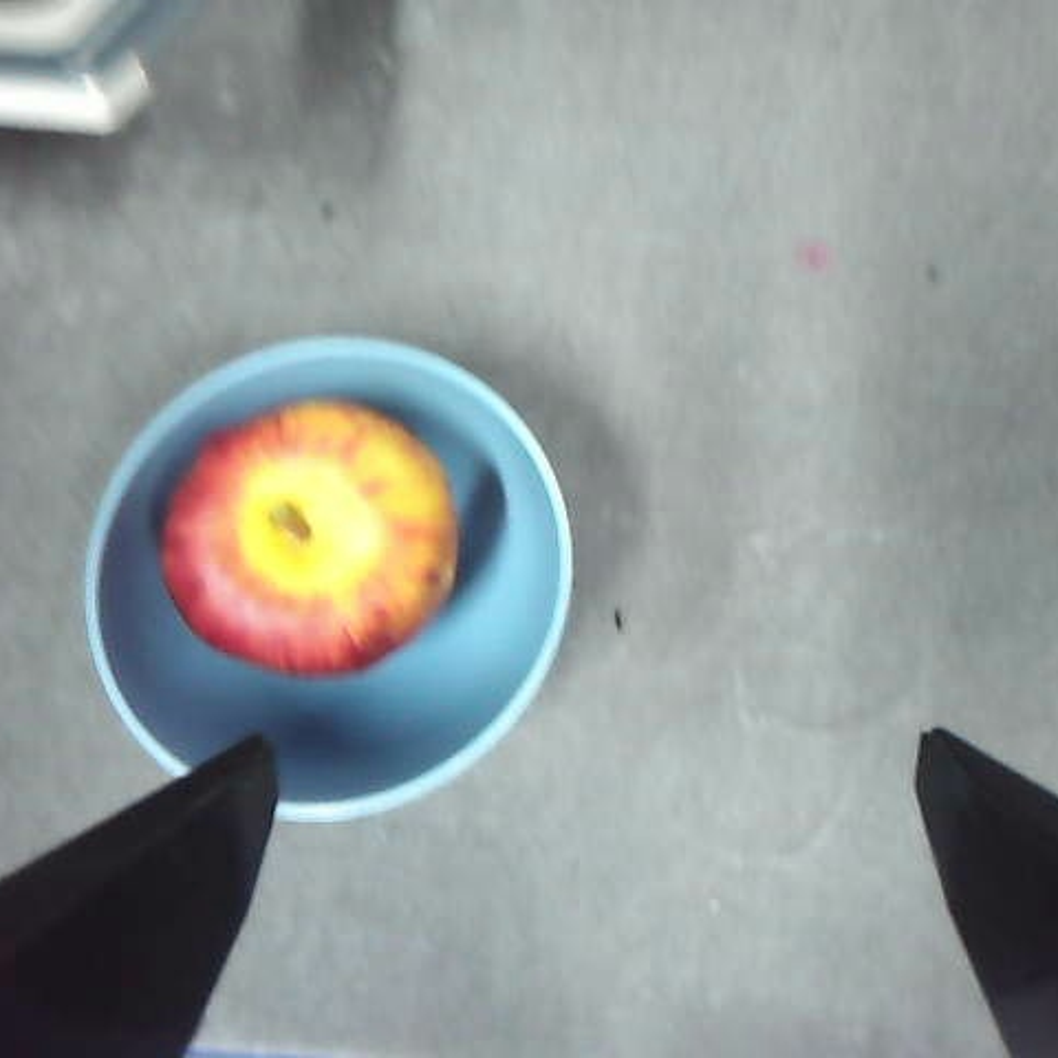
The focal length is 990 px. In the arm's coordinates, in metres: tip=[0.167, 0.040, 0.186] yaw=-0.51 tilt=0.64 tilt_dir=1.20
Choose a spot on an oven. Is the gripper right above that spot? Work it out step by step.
Oven: pixel (7, 78)
Spot straight below the gripper: (653, 779)
Offset right in the picture: about -0.143 m
Offset up in the picture: about 0.154 m
Picture right, in the arm's axes = (cos(yaw), sin(yaw)) = (cos(-0.51), sin(-0.51)) = (0.873, -0.488)
Picture up, in the arm's axes = (-sin(yaw), cos(yaw)) = (0.488, 0.873)
Move = offset right * picture right + offset up * picture up = -0.143 * (0.873, -0.488) + 0.154 * (0.488, 0.873) = (-0.050, 0.204) m
New position = tip + move = (0.167, 0.040) + (-0.050, 0.204) = (0.117, 0.244) m
Distance to move = sqrt((-0.050)^2 + 0.204^2) = 0.210 m
Lined up (within 0.02 m)? 0.210 >= 0.02, so no
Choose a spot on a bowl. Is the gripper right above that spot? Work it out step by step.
Bowl: pixel (492, 662)
Spot straight below the gripper: (653, 779)
Offset right in the picture: about -0.042 m
Offset up in the picture: about 0.029 m
Picture right, in the arm's axes = (cos(yaw), sin(yaw)) = (cos(-0.51), sin(-0.51)) = (0.873, -0.488)
Picture up, in the arm's axes = (-sin(yaw), cos(yaw)) = (0.488, 0.873)
Move = offset right * picture right + offset up * picture up = -0.042 * (0.873, -0.488) + 0.029 * (0.488, 0.873) = (-0.023, 0.046) m
New position = tip + move = (0.167, 0.040) + (-0.023, 0.046) = (0.144, 0.086) m
Distance to move = sqrt((-0.023)^2 + 0.046^2) = 0.051 m
Lined up (within 0.02 m)? 0.051 >= 0.02, so no
